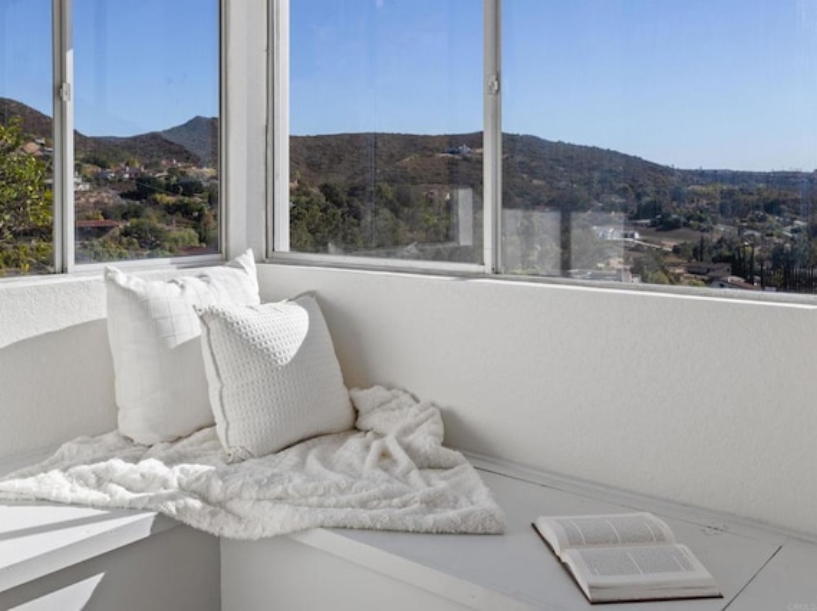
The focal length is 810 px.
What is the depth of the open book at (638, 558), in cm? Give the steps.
Endpoints: (532, 523), (721, 595)
Actual size ≈ 40.2 cm
Apparent size = √((721 − 532)² + (595 − 523)²) = 202 px
Distance = focal length × actual size / apparent size = 810 × 40.2 / 202 = 161.2 cm
